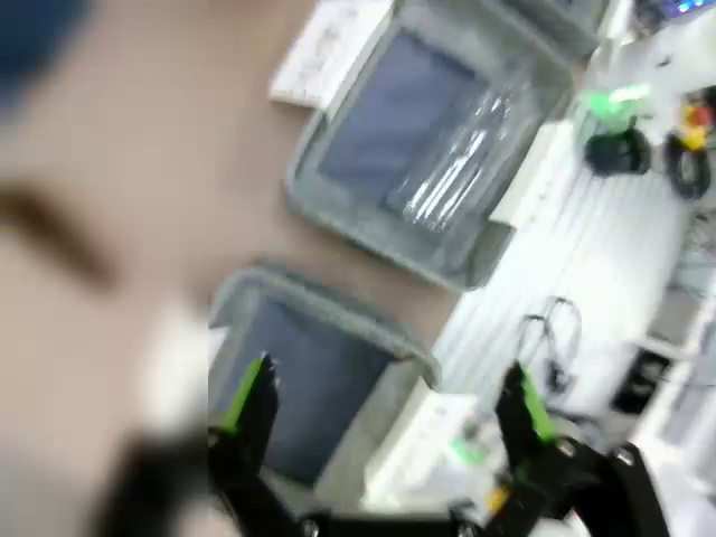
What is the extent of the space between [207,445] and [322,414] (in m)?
0.374

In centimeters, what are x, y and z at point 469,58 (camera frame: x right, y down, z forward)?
(11.9, -26.7, 40.5)

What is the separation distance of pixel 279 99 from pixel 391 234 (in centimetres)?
18.7

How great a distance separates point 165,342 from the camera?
388 millimetres

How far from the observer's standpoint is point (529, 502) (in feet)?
0.241

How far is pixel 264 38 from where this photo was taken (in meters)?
0.369

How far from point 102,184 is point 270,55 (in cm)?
22.4

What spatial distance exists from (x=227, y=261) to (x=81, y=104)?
247 mm

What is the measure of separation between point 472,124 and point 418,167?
0.084 m

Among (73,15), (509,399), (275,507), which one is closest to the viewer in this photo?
(275,507)

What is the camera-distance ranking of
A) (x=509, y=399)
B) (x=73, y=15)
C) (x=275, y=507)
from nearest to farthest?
(x=275, y=507) → (x=509, y=399) → (x=73, y=15)

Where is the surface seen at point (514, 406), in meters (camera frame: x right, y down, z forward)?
(0.047, 0.037, 0.119)

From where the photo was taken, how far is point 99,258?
36.2cm

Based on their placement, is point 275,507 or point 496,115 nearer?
point 275,507

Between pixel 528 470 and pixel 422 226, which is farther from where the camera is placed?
pixel 422 226

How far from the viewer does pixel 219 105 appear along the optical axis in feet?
1.217

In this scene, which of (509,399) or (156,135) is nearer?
(509,399)

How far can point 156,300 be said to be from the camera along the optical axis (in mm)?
384

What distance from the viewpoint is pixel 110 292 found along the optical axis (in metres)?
0.370

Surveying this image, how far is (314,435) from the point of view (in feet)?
1.479

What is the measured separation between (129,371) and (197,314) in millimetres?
105

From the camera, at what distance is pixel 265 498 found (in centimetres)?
7.6

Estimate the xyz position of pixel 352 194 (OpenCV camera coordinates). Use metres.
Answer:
(-0.014, -0.098, 0.408)
